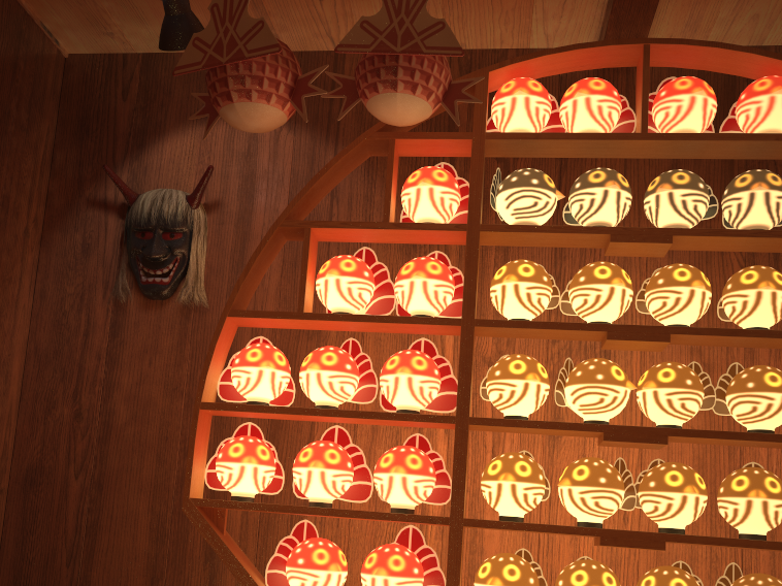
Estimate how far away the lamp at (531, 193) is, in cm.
211.1
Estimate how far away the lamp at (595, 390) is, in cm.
200.8
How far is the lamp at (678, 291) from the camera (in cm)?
201.0
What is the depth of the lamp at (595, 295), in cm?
203.7
